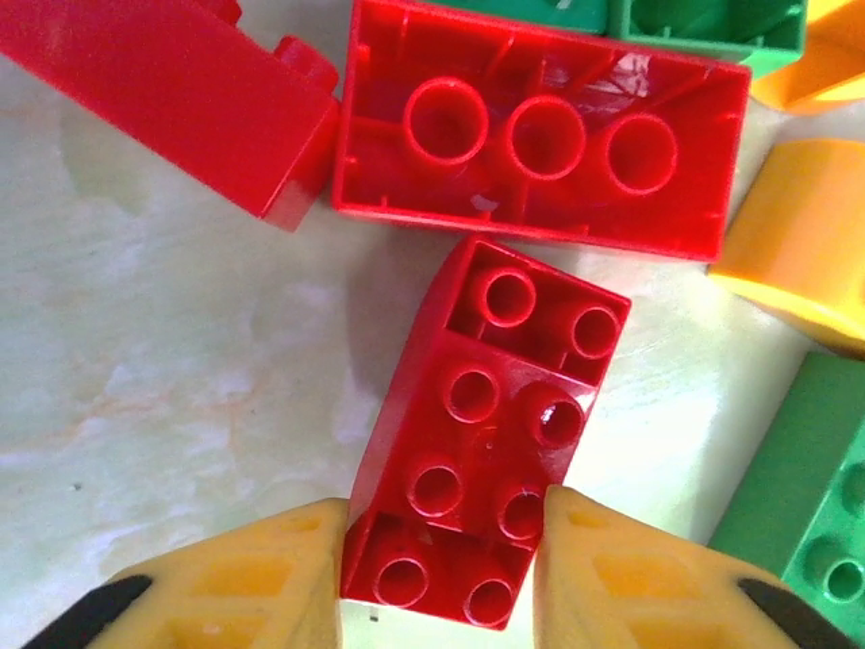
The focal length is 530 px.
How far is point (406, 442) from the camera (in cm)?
8.6
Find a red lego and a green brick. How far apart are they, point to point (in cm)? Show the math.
Red lego: pixel (511, 344), depth: about 9.2 cm
Green brick: pixel (758, 34), depth: about 8.7 cm
Offset across the image: about 6.6 cm
Depth offset = 9.2 - 8.7 = 0.5 cm
Straight-line distance = sqrt(offset across the image^2 + depth offset^2) = sqrt(6.6^2 + 0.5^2) = 6.6 cm
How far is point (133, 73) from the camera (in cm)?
6.7
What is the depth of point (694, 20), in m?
0.086
